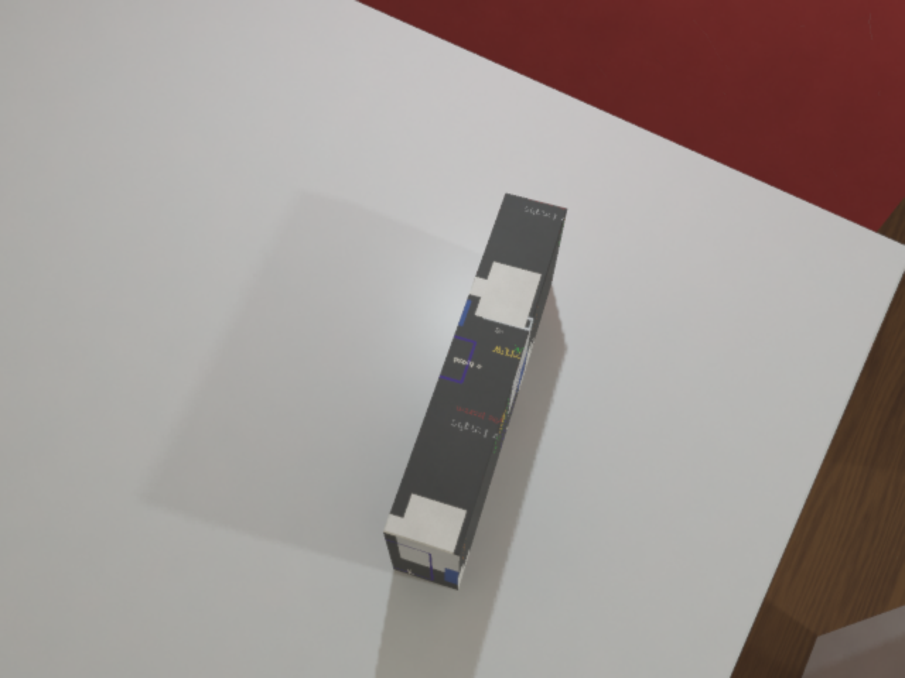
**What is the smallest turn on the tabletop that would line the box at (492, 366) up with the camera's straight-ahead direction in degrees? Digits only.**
17

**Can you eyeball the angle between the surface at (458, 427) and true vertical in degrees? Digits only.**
90

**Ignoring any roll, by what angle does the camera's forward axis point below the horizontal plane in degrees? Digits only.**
62

